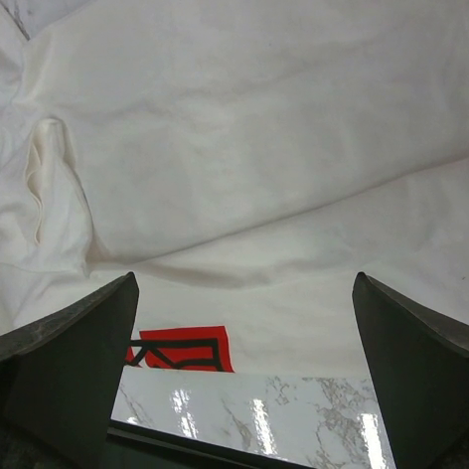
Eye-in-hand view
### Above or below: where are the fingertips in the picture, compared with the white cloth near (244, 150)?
below

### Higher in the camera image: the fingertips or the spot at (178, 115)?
the spot at (178, 115)

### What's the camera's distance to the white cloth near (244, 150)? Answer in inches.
10.8

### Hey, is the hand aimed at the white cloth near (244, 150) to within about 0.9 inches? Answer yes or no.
no

